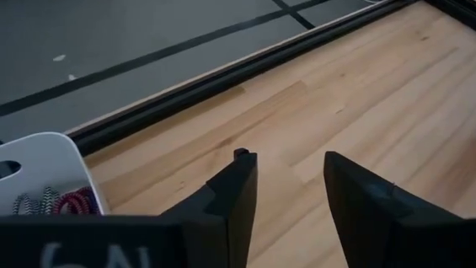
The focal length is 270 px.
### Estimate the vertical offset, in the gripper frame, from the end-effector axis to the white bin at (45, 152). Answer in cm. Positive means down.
3.9

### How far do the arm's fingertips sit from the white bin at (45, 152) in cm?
20.6

